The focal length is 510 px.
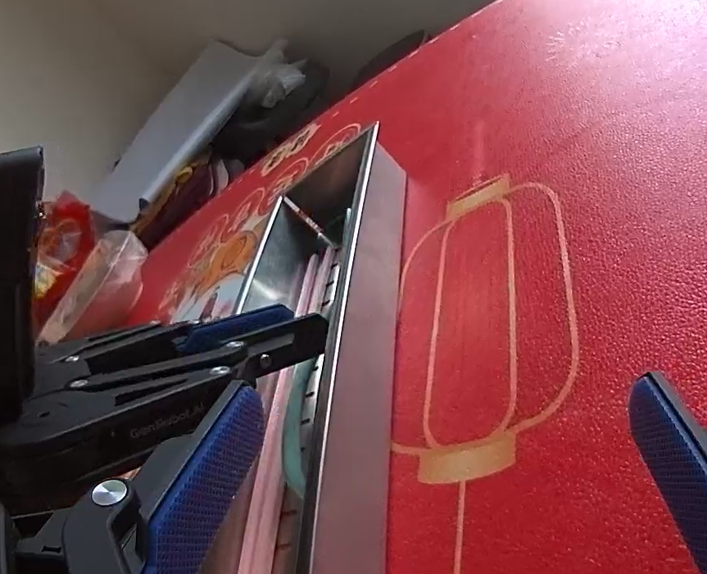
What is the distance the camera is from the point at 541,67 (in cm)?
29.1

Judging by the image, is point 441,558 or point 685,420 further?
point 441,558

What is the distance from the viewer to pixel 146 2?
4.042ft

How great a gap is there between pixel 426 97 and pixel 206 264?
29.7 cm

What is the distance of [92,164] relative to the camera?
1.145m

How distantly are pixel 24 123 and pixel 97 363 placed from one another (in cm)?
116.2

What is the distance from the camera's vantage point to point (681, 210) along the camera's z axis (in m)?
0.153

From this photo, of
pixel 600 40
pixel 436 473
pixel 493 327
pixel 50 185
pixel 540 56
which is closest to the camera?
pixel 436 473

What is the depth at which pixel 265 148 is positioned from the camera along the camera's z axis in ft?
3.765

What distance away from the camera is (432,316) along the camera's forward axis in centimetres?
22.2

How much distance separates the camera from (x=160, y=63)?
137.9cm

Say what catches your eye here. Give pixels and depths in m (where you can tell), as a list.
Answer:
- plastic bag (97, 274)
- tray (360, 407): 0.184 m

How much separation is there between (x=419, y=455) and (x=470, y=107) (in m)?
0.243

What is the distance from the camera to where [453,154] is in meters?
0.300

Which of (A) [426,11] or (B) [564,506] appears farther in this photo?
(A) [426,11]

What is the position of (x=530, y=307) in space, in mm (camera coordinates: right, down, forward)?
(66, 8, 183)

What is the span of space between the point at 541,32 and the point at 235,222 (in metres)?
0.380

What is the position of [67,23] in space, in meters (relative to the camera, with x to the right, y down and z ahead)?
(-0.874, -0.730, 1.162)
